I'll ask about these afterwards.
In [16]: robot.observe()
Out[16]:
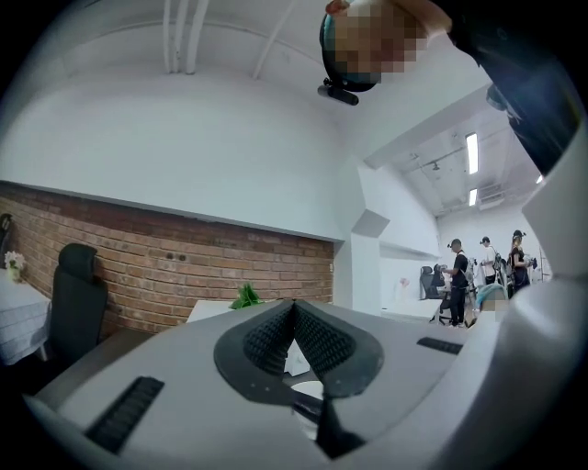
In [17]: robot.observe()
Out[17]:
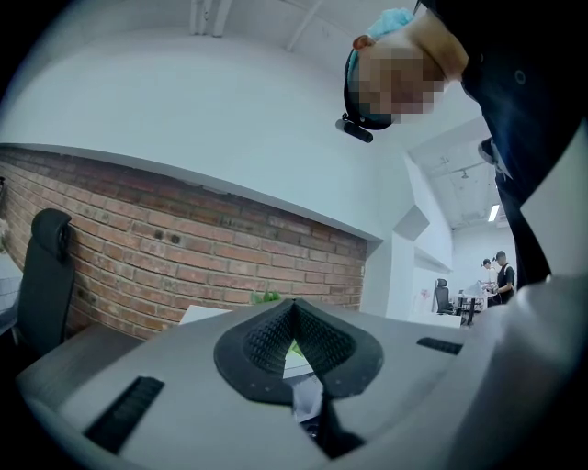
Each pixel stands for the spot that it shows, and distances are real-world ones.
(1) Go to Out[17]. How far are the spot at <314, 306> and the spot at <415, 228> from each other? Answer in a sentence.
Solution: The vector from the spot at <314, 306> to the spot at <415, 228> has a length of 1123 mm.
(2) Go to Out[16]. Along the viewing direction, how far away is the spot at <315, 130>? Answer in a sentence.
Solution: From where the picture was taken, the spot at <315, 130> is about 1235 mm away.
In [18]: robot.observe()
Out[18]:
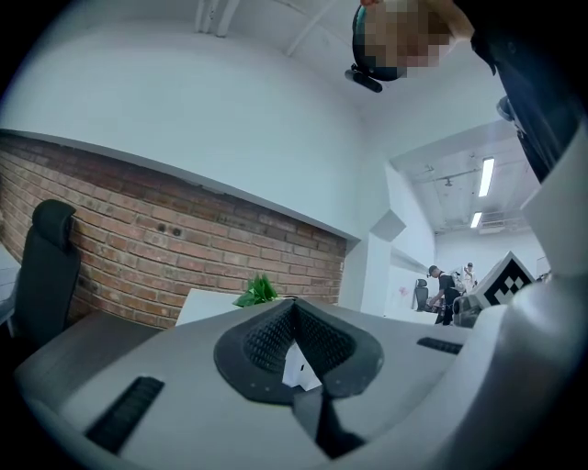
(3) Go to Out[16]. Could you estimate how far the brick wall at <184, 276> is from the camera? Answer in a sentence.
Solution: The z-distance from the camera to the brick wall at <184, 276> is 612 mm.
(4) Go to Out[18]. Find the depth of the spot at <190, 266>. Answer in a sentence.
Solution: Looking through the camera, the spot at <190, 266> is about 510 mm away.
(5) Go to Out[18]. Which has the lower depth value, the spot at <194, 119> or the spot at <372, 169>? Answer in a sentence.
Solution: Comparing how far the spot at <194, 119> and the spot at <372, 169> are from the camera, the nearer is the spot at <194, 119>.
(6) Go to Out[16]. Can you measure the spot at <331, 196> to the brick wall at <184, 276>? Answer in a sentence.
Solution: The distance separating the spot at <331, 196> and the brick wall at <184, 276> is roughly 1140 mm.
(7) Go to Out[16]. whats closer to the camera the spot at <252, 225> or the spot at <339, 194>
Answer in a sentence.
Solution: Of the spot at <252, 225> and the spot at <339, 194>, the lower depth value goes to the spot at <252, 225>.
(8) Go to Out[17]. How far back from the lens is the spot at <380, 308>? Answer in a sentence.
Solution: Relative to the camera, the spot at <380, 308> sits at a depth of 697 mm.
